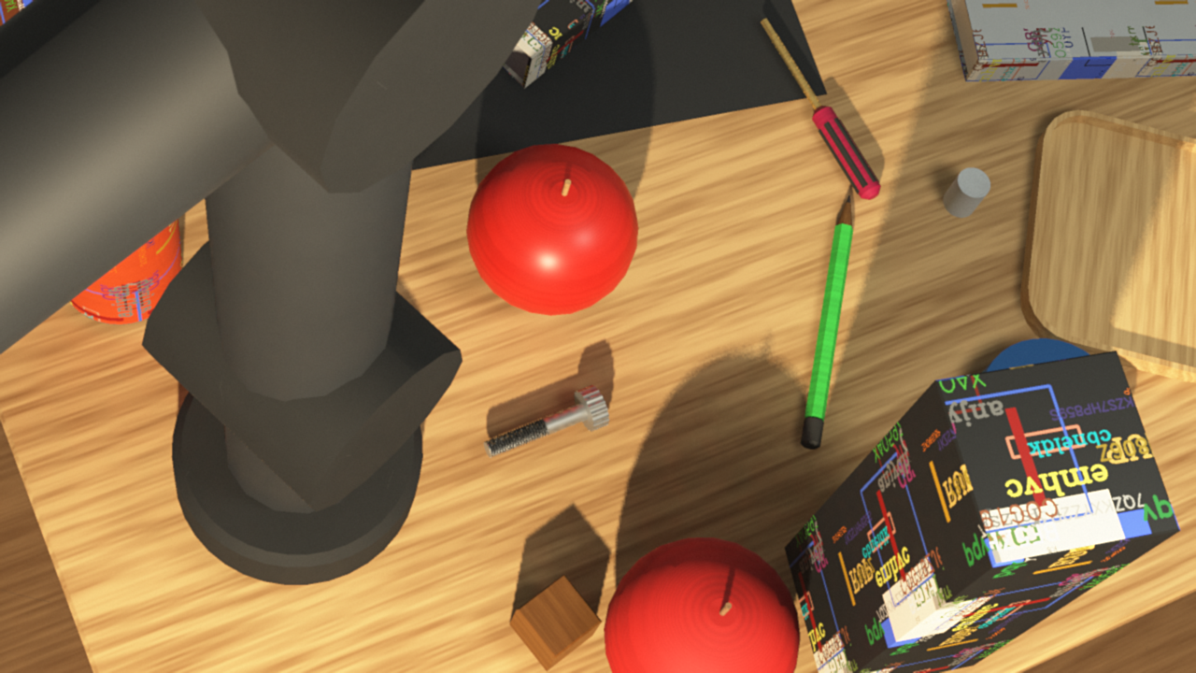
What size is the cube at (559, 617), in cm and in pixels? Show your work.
Real size: about 3.0 cm
Endpoints: (526, 644), (583, 599)
Apparent size = sqrt((583 - 526)^2 + (644 - 599)^2) = 73 px
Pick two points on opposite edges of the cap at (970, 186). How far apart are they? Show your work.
Real size: about 2.5 cm
Endpoints: (950, 213), (982, 172)
Apparent size = sqrt((982 - 950)^2 + (213 - 172)^2) = 52 px
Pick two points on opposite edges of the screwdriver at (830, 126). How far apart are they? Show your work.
Real size: about 10.8 cm
Endpoints: (763, 20), (874, 197)
Apparent size = sqrt((874 - 763)^2 + (197 - 20)^2) = 209 px
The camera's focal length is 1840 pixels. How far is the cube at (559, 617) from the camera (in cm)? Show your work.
Distance = focal length * real size / apparent size = 1840 * 3.0 / 73 = 75.6 cm
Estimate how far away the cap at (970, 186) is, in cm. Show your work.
Distance = focal length * real size / apparent size = 1840 * 2.5 / 52 = 88.5 cm
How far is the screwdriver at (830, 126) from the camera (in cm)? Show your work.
Distance = focal length * real size / apparent size = 1840 * 10.8 / 209 = 95.1 cm
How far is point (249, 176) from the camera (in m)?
0.48
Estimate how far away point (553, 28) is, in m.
0.86
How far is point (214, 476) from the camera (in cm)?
74.5
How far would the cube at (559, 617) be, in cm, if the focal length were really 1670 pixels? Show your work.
Distance = focal length * real size / apparent size = 1670 * 3.0 / 73 = 68.6 cm
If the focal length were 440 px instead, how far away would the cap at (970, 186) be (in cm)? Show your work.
Distance = focal length * real size / apparent size = 440 * 2.5 / 52 = 21.2 cm
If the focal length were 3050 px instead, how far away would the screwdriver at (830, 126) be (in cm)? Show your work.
Distance = focal length * real size / apparent size = 3050 * 10.8 / 209 = 157.6 cm
